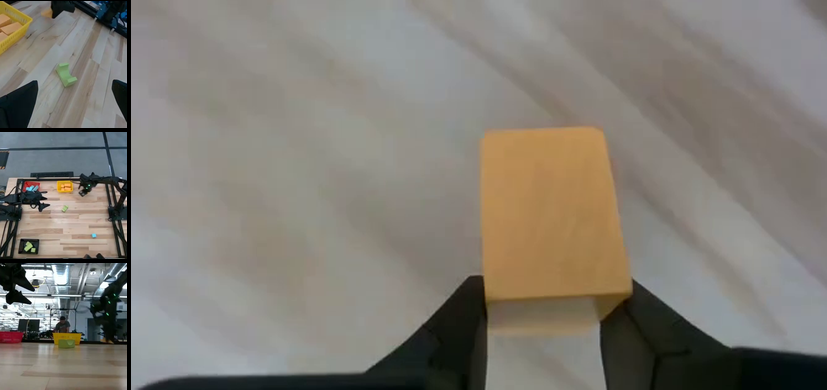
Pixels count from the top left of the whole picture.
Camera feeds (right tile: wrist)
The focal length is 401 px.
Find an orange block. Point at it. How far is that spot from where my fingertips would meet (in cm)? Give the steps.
Where the fingertips would meet: at (529, 292), depth ≈ 10.9 cm
Orange block: at (553, 216), depth ≈ 8.7 cm
Forward = object depth - fingertip depth = 8.7 - 10.9 = -2.2 cm
Right of the fingertips ≈ 0.3 cm
Down from the fingertips ≈ -2.0 cm
Total distance = √(forward² + right² + down²) = √((-2.2)² + 0.3² + (-2.0)²) = 3.0 cm
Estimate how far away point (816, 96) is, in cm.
11.0
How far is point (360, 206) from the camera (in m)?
0.12
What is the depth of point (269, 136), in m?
0.12
